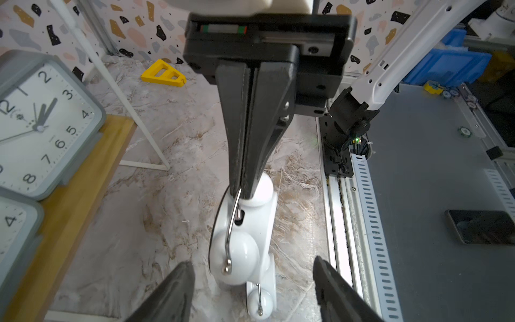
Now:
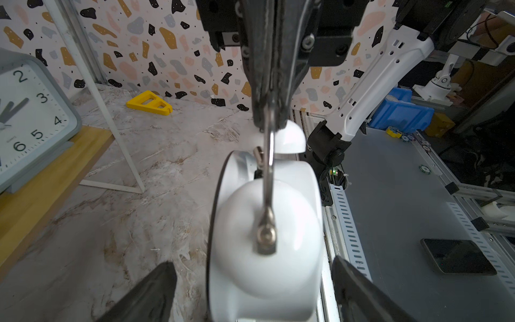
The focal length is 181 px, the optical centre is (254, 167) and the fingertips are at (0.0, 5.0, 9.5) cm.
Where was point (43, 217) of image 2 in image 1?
[93, 205]
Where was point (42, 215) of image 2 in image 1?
[91, 203]
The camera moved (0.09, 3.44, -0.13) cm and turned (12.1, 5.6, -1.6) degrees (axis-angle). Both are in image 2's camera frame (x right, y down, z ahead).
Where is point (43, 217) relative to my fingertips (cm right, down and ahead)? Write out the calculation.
Match in image 1: (93, 205)
Lens distortion: small
With the camera's turn undone = (93, 205) rotated by (-12.1, -5.6, 1.6) degrees = (42, 248)
Parallax in y = 248 − 217 = 31 px
Pixels from centre = 248 − 167 = 81 px
Depth = (focal length × move down − pixels from centre × move ahead) / parallax = (181 × 3.44 − 81 × (-0.13)) / 31 = (622.64 − (-10.53)) / 31 = 633.17 / 31 = 20.4 cm
Right of the camera ≈ -24.0 cm
Down from the camera ≈ 5.3 cm
From the fingertips = (right, down, depth) − fingertips = (-24.0, 5.3, 20.4) − (0.0, 5.0, 9.5) = (-24.0, 0.3, 10.9) cm
Between the fingers? no
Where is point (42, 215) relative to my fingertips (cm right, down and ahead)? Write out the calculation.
Match in image 1: (91, 203)
Lens distortion: small
With the camera's turn undone = (91, 203) rotated by (-12.1, -5.6, 1.6) degrees = (40, 246)
Parallax in y = 246 − 215 = 31 px
Pixels from centre = 246 − 167 = 79 px
Depth = (focal length × move down − pixels from centre × move ahead) / parallax = (181 × 3.44 − 79 × (-0.13)) / 31 = (622.64 − (-10.27)) / 31 = 632.91 / 31 = 20.4 cm
Right of the camera ≈ -24.1 cm
Down from the camera ≈ 5.0 cm
From the fingertips = (right, down, depth) − fingertips = (-24.1, 5.0, 20.4) − (0.0, 5.0, 9.5) = (-24.1, 0.0, 10.9) cm
Between the fingers? no
